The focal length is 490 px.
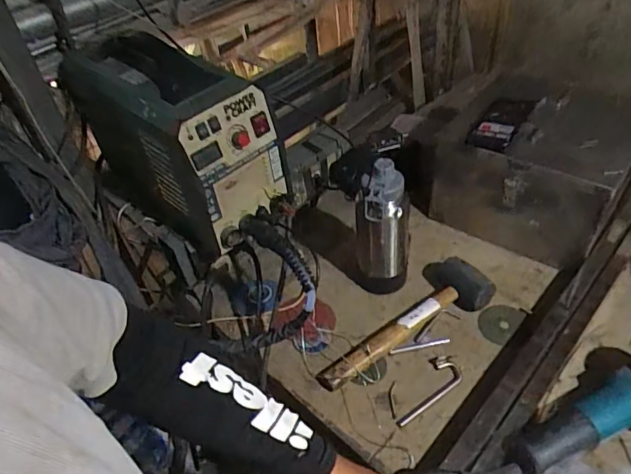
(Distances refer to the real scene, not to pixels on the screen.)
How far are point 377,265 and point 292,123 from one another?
2.844ft

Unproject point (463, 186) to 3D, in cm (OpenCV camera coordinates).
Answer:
(30.5, -10.4, 102.0)

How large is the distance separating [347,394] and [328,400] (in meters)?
0.031

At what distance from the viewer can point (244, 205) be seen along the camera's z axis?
744 mm

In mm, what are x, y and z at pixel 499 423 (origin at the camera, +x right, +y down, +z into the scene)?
(257, 260, 691)

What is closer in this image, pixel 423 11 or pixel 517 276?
pixel 517 276

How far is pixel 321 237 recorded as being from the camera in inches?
41.68

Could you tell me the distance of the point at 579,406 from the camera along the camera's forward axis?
67.6 centimetres

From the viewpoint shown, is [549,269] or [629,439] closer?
[629,439]

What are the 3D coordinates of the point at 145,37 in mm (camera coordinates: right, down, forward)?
(-234, -275, 681)

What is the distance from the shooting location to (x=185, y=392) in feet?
1.497

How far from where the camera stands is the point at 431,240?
39.64 inches

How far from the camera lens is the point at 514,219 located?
950mm

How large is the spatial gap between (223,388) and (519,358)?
1.637 ft

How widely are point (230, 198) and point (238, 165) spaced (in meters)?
0.052

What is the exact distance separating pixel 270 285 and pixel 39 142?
1.472 feet

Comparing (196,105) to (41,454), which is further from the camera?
(196,105)

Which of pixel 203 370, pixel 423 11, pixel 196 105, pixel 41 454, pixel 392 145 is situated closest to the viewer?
pixel 41 454

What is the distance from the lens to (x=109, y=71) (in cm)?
70.5

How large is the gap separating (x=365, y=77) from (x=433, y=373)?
138.2 centimetres

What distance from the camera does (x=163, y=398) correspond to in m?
0.453

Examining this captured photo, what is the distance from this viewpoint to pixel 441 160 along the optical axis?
1.029 meters

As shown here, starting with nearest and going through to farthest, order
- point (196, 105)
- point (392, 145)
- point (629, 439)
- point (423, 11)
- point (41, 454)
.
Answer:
point (41, 454)
point (196, 105)
point (629, 439)
point (392, 145)
point (423, 11)
